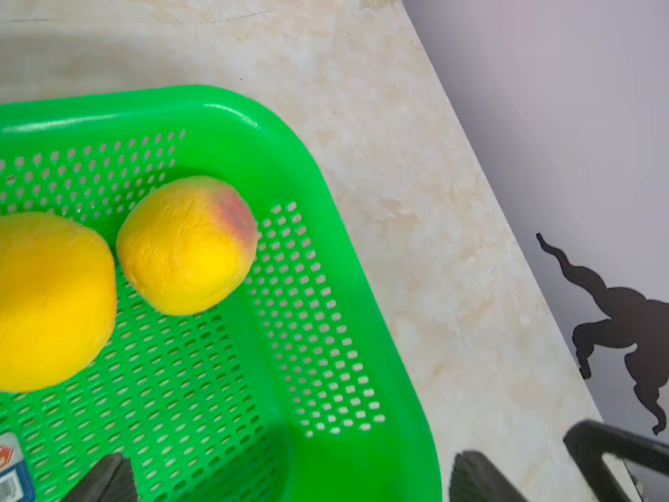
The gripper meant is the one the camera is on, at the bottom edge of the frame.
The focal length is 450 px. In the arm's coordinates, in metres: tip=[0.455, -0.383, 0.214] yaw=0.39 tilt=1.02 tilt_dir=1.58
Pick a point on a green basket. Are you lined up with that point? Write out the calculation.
Green basket: at (257, 403)
Where the gripper would land if lowered straight down: (106, 467)
Offset right in the image ≈ 0.090 m
Offset up in the image ≈ 0.034 m
Image right, in the arm's axes = (cos(yaw), sin(yaw)) = (cos(0.39), sin(0.39)) = (0.925, 0.380)
Image up, in the arm's axes = (-sin(yaw), cos(yaw)) = (-0.380, 0.925)
Move = offset right × image right + offset up × image up = 0.090 × (0.925, 0.380) + 0.034 × (-0.380, 0.925) = (0.070, 0.066) m
Target = tip + move = (0.455, -0.383) + (0.070, 0.066) = (0.525, -0.317) m
Length of the move = √(0.070² + 0.066²) = 0.096 m
Lined up (within 0.02 m)? 0.096 ≥ 0.02, so no
